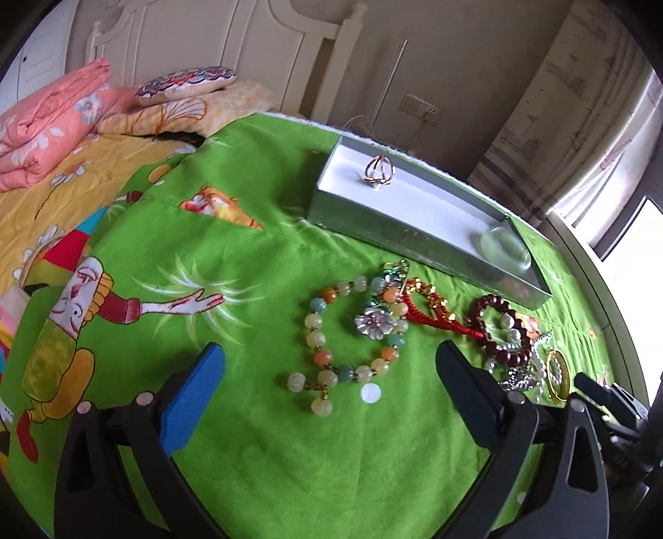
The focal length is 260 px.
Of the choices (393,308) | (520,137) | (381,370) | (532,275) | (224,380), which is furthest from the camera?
(520,137)

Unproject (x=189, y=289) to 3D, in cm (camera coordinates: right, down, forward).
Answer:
(-8.4, 1.0, 13.5)

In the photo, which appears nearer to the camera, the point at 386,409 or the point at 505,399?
the point at 505,399

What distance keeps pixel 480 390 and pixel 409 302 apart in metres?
0.11

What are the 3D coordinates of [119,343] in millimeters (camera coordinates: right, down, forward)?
(-113, 38, 98)

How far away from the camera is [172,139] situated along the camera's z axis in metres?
0.57

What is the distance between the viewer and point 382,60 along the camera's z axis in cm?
73.1

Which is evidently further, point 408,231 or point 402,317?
point 408,231

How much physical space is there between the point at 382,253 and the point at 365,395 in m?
0.12

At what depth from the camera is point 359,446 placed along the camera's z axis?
107 mm

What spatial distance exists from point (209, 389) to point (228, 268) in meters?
0.08

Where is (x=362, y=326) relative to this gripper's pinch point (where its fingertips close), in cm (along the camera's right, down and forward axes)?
(1.9, -0.3, 1.8)

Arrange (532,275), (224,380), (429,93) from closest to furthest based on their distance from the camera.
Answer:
(224,380), (532,275), (429,93)

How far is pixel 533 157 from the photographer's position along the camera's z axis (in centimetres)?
60.9

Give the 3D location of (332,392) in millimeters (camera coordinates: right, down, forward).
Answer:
(1, 63, 124)

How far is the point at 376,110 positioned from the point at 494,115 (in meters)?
0.55

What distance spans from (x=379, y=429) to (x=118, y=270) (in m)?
0.18

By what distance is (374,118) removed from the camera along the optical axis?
0.90 m

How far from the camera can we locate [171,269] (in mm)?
139

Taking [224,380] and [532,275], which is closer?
[224,380]

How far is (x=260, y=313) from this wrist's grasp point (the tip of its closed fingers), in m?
0.04

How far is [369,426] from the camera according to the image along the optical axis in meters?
0.12

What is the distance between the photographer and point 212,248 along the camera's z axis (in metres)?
0.16

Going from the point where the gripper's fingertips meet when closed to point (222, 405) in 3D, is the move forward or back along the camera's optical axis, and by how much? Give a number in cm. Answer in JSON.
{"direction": "back", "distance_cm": 2.9}

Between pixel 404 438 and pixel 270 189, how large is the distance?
0.22m

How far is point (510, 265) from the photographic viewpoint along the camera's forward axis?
246 mm

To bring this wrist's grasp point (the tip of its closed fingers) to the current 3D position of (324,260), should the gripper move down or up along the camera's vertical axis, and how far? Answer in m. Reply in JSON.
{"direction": "up", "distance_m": 0.044}
